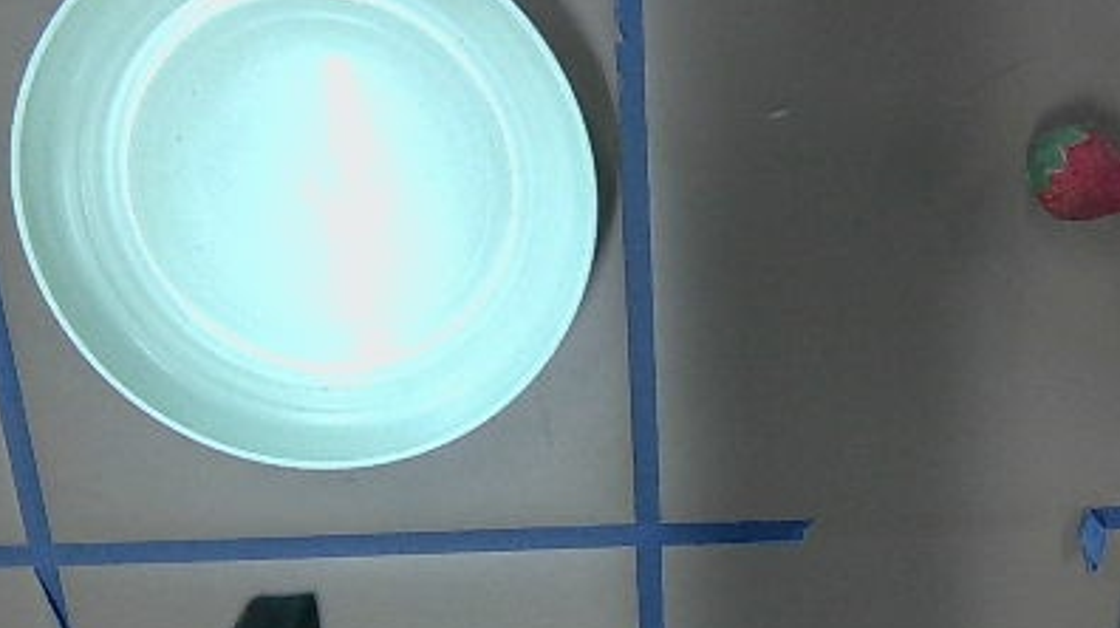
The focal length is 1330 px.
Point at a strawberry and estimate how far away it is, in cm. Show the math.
Location: (1081, 176)
Edges: (1087, 128), (1087, 219)
Size in pixels = 219 − 128 = 91 px
Physical size ≈ 3.0 cm
Distance = focal length × physical size ÷ size in pixels = 1330 × 3.0 ÷ 91 = 43.8 cm
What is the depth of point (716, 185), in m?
0.47
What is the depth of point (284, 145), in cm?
45.8
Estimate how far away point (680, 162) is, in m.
0.46
